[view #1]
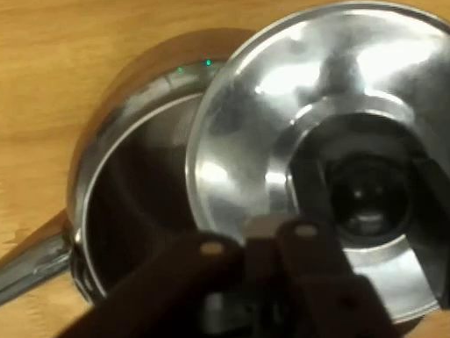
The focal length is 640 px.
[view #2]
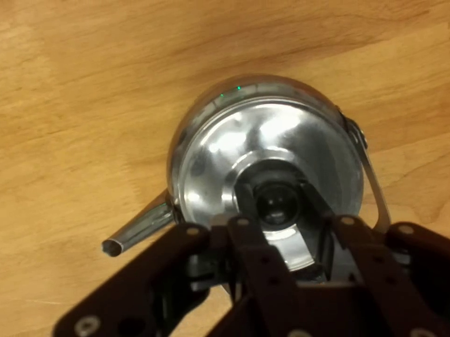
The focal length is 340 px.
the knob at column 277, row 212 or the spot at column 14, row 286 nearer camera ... The knob at column 277, row 212
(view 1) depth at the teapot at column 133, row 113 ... 20.5 cm
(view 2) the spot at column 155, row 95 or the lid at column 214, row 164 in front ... The lid at column 214, row 164
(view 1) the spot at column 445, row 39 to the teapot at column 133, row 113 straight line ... 9.7 cm
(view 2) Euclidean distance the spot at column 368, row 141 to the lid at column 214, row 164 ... 14.3 cm
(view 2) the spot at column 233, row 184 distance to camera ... 17.1 cm
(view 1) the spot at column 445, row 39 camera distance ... 16.6 cm
